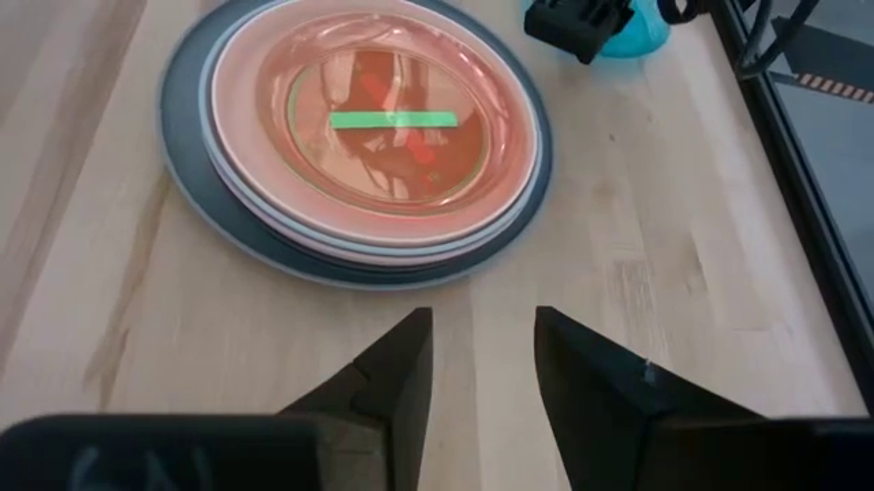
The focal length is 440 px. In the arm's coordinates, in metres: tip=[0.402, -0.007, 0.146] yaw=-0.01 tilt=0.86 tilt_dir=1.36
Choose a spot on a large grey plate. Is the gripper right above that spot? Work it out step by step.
Large grey plate: pixel (185, 130)
Going straight down, the gripper lands at: (396, 405)
Gap right in the image ≈ -0.135 m
Gap up in the image ≈ 0.146 m
Image right, in the arm's axes = (cos(yaw), sin(yaw)) = (cos(-0.01), sin(-0.01)) = (1.000, -0.010)
Image up, in the arm's axes = (-sin(yaw), cos(yaw)) = (0.010, 1.000)
Move = gap right * image right + gap up * image up = -0.135 * (1.000, -0.010) + 0.146 * (0.010, 1.000) = (-0.134, 0.147) m
Goal = tip + move = (0.402, -0.007) + (-0.134, 0.147) = (0.268, 0.140) m
Length of the move = sqrt((-0.134)^2 + 0.147^2) = 0.199 m
Lined up (within 0.02 m)? 0.199 >= 0.02, so no
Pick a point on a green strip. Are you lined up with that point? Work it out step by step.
Green strip: pixel (389, 122)
Going straight down, the gripper lands at: (396, 405)
Gap right in the image ≈ -0.019 m
Gap up in the image ≈ 0.154 m
Image right, in the arm's axes = (cos(yaw), sin(yaw)) = (cos(-0.01), sin(-0.01)) = (1.000, -0.010)
Image up, in the arm's axes = (-sin(yaw), cos(yaw)) = (0.010, 1.000)
Move = gap right * image right + gap up * image up = -0.019 * (1.000, -0.010) + 0.154 * (0.010, 1.000) = (-0.017, 0.154) m
Goal = tip + move = (0.402, -0.007) + (-0.017, 0.154) = (0.385, 0.147) m
Length of the move = sqrt((-0.017)^2 + 0.154^2) = 0.155 m
Lined up (within 0.02 m)? 0.155 >= 0.02, so no
